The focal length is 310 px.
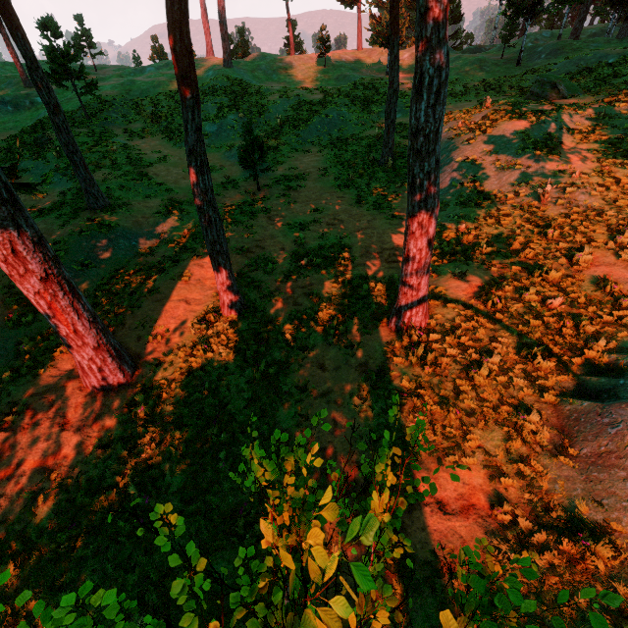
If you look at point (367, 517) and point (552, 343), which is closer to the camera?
point (367, 517)

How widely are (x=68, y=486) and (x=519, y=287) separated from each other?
41.9 ft

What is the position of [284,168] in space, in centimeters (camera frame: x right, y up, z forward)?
(-202, 983, 2119)

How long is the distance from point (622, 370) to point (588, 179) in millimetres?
9391

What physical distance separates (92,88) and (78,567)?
31205 millimetres

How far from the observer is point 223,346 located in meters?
9.64

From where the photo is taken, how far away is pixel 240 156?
17422 millimetres

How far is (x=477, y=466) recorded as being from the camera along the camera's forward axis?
6488 millimetres

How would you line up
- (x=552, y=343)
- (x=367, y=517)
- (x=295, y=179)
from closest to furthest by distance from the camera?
(x=367, y=517) < (x=552, y=343) < (x=295, y=179)

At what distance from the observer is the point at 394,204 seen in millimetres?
15953

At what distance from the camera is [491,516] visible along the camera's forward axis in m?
5.86

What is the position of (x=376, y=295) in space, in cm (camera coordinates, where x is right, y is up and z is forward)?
(219, 64, 1102)

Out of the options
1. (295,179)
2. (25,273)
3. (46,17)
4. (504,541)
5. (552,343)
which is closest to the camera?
(504,541)

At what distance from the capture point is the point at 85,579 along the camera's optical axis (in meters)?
5.64

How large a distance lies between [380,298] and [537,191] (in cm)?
832

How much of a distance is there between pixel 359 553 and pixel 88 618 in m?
4.83

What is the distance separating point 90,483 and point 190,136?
26.9 ft

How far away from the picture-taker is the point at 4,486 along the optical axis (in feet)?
22.7

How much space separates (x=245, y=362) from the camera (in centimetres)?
920

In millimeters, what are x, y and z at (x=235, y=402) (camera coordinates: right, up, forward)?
(-2073, -2331, 8242)

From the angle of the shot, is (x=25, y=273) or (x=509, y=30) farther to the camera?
(x=509, y=30)

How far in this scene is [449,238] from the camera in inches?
504

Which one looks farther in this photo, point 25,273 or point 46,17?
point 46,17
